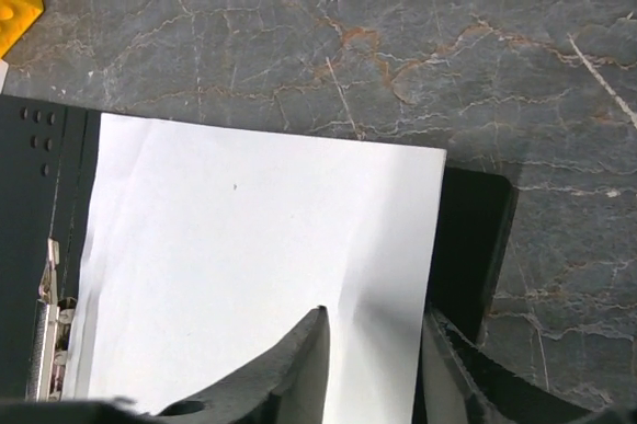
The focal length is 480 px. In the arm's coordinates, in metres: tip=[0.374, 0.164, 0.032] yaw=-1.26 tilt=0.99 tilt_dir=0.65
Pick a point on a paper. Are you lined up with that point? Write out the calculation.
Paper: at (253, 227)
Spot straight below the gripper: (403, 313)
Error right in the image ≈ -0.069 m
Error up in the image ≈ 0.034 m
Image right, in the arm's axes = (cos(yaw), sin(yaw)) = (cos(-1.26), sin(-1.26)) = (0.306, -0.952)
Image up, in the arm's axes = (-sin(yaw), cos(yaw)) = (0.952, 0.306)
Move = error right * image right + error up * image up = -0.069 * (0.306, -0.952) + 0.034 * (0.952, 0.306) = (0.011, 0.076) m
Target = tip + move = (0.374, 0.164) + (0.011, 0.076) = (0.385, 0.240) m
Length of the move = sqrt(0.011^2 + 0.076^2) = 0.077 m
Lined up (within 0.02 m)? 0.077 >= 0.02, so no
